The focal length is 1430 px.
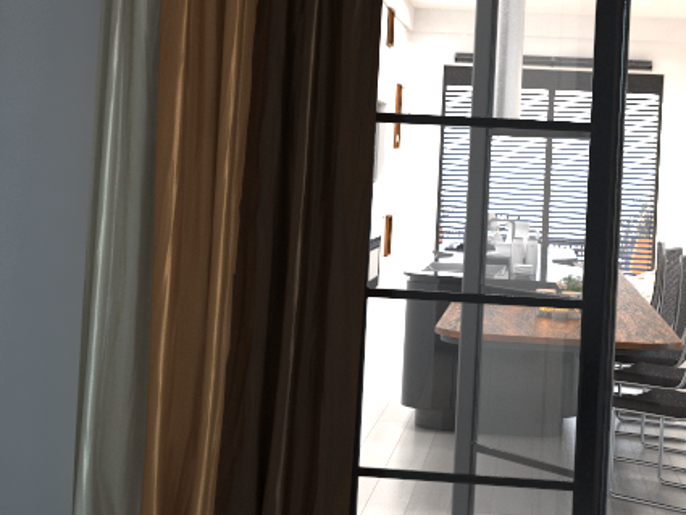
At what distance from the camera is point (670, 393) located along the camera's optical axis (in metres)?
6.87

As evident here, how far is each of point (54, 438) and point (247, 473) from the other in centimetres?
60

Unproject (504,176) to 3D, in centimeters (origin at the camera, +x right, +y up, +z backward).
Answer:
(47, 23, -414)

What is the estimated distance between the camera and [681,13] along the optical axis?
51.5 feet

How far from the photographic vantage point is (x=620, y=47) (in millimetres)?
4058

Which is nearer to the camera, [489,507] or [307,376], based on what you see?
[307,376]

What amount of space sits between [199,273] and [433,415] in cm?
82

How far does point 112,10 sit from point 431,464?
5.22 ft

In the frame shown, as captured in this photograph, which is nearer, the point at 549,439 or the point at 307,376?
the point at 307,376

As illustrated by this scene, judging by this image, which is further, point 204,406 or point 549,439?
point 549,439

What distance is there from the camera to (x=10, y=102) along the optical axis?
410 cm

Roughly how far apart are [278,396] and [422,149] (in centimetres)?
85

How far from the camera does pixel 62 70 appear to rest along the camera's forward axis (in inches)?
160

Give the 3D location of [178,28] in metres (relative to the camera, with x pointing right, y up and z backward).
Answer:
(-0.45, 0.63, -3.92)

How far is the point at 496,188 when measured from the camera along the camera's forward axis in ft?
13.6

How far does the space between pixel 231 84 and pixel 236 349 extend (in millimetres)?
724

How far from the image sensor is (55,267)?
4111 millimetres

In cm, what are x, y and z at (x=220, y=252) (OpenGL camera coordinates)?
(-33, 2, -390)

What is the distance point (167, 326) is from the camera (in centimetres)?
395

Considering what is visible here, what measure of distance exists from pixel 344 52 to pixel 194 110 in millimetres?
463

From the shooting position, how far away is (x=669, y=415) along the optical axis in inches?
254
